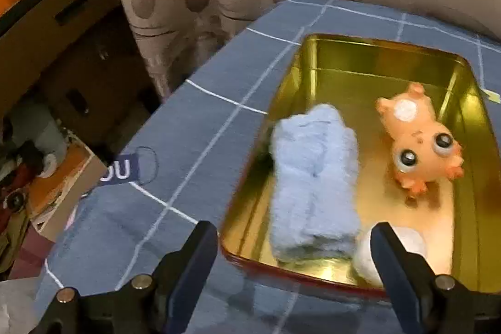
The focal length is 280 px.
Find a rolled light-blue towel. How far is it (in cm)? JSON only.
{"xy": [314, 186], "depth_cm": 18.6}
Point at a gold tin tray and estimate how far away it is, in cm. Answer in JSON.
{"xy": [458, 70], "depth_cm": 25.3}
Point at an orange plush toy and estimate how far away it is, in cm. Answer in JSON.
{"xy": [423, 149], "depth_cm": 18.8}
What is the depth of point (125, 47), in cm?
64.1
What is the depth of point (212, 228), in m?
0.10
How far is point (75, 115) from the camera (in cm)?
57.6
